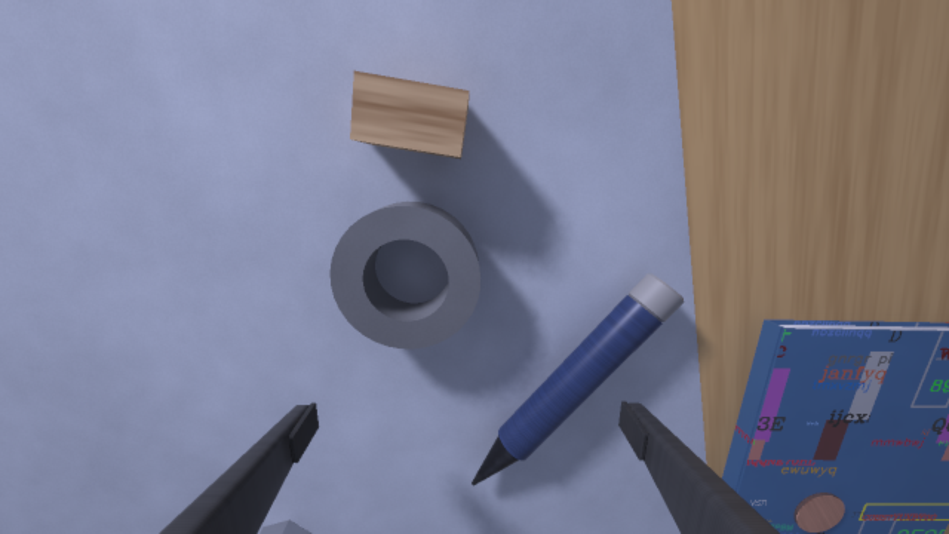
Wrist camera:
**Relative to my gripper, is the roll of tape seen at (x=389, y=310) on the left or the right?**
left

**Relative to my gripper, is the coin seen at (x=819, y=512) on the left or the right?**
right

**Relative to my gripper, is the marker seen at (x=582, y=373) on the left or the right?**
right

